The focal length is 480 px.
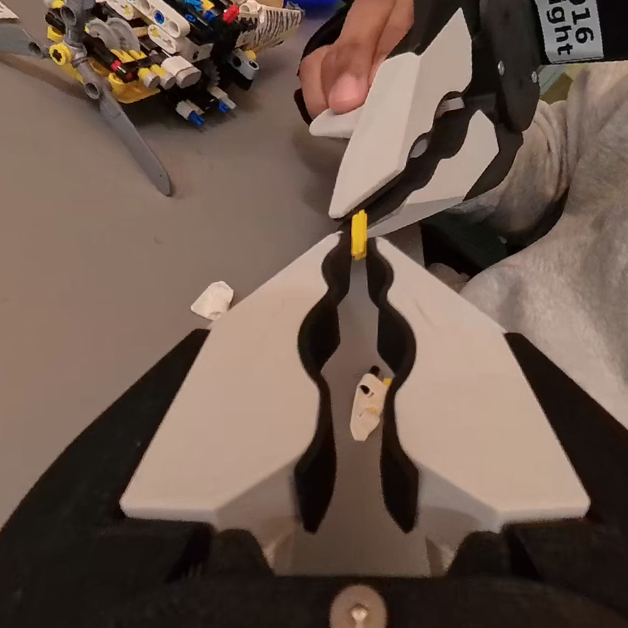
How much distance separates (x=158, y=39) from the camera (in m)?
0.233

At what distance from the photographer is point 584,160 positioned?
32.5 cm

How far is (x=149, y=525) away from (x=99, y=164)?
0.204m

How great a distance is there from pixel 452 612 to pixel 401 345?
5.5 centimetres

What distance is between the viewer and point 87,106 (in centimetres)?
24.9

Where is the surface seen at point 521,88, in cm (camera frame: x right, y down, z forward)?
(9.9, -10.7, 21.2)

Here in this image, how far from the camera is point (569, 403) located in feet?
0.251

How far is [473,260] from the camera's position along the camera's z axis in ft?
1.496

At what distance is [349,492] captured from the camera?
192mm

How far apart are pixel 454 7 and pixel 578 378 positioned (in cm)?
18.0

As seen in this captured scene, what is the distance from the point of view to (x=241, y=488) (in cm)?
7.0

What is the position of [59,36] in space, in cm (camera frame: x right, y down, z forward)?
(-10.7, -12.1, 21.6)

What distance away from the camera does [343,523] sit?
183 mm

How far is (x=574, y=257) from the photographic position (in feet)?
0.968

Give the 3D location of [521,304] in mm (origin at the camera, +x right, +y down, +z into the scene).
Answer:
(121, -6, 264)
